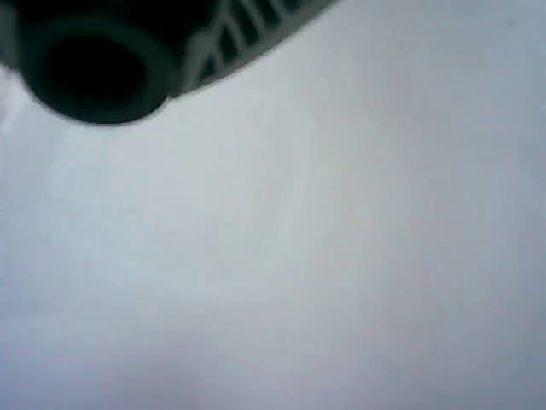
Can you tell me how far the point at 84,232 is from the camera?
0.200 metres

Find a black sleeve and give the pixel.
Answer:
[92, 73]

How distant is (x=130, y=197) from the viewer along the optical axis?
19.2 cm

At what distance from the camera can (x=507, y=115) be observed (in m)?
0.172

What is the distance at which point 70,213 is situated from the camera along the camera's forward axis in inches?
7.71

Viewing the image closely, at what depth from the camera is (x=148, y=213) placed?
0.640 ft

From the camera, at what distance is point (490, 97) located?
0.554 ft

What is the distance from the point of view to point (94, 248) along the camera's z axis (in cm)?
20.4

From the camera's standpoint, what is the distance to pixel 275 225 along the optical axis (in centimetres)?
19.7
